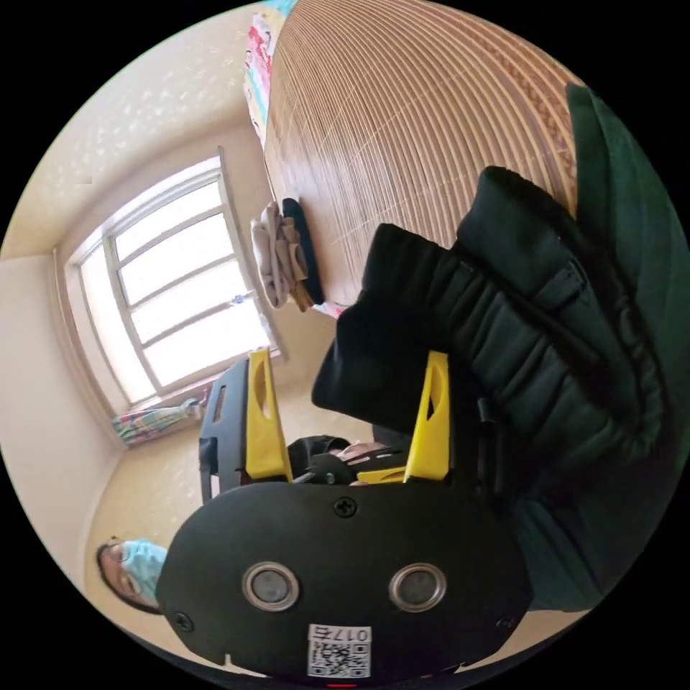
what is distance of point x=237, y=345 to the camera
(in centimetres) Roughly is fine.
186

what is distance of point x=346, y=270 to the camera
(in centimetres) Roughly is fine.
43

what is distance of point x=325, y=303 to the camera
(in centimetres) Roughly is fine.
76

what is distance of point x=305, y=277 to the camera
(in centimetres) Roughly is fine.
66

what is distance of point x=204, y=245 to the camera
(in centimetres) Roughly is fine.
148

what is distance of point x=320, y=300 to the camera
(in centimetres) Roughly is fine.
76

